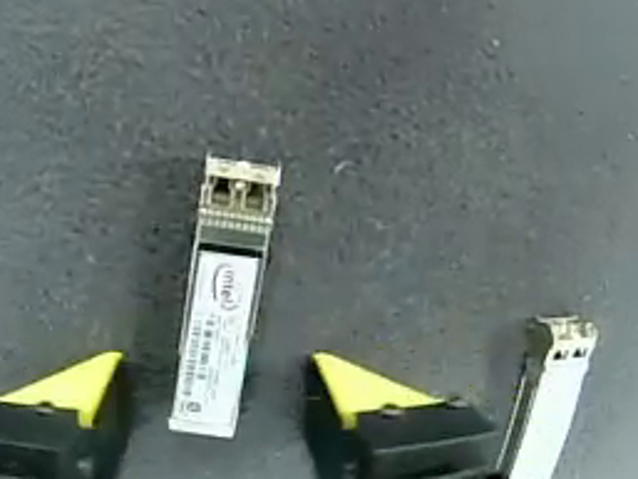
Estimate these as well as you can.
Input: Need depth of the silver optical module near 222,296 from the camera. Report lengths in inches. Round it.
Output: 4 in
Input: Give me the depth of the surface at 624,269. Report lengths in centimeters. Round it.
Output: 12 cm
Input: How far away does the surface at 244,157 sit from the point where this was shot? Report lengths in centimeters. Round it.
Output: 10 cm
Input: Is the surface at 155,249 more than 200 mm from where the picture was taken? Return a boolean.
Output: false
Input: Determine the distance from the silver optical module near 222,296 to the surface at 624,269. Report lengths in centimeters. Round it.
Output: 10 cm
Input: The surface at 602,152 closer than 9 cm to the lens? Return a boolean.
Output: false
